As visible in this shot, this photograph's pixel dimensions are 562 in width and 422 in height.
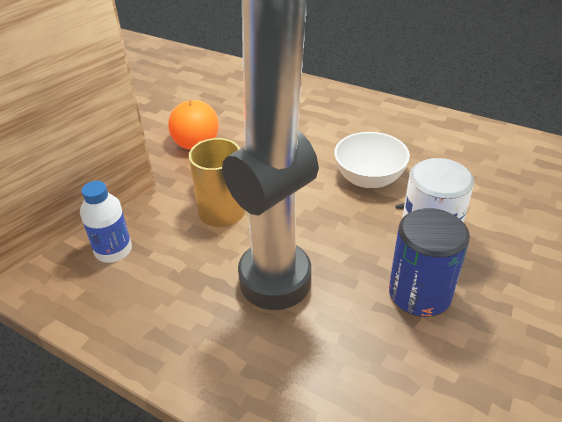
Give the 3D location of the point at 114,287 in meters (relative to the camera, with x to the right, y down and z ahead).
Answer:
(-0.212, 0.097, 0.718)

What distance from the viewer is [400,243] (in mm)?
628

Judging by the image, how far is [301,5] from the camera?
1.480 ft

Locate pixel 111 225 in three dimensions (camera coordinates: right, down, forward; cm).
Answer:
(-21.5, 1.8, 71.0)

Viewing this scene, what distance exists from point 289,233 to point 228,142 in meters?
0.199

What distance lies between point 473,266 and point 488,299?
0.052m

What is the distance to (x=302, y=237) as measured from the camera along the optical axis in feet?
2.545

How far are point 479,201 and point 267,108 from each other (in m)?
0.434

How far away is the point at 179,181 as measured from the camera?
2.853 ft

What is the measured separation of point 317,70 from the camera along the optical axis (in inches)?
95.58

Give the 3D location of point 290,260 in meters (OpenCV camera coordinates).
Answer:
(0.010, 0.057, 0.663)

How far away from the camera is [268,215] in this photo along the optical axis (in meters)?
0.603

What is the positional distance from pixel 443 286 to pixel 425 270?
0.116ft

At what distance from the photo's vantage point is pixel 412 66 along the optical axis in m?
2.428

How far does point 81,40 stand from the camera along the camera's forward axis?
657 millimetres

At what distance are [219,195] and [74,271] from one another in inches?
8.53

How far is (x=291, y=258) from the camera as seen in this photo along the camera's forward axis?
665 mm
